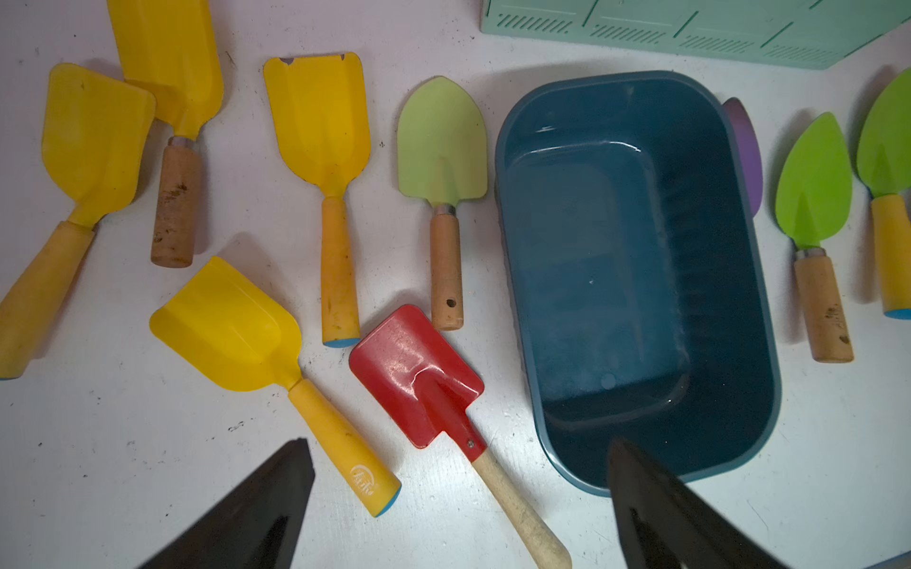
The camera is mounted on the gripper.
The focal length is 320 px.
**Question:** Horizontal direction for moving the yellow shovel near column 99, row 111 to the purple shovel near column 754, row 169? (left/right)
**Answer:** Right

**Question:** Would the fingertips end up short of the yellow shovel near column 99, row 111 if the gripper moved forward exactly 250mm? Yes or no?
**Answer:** No

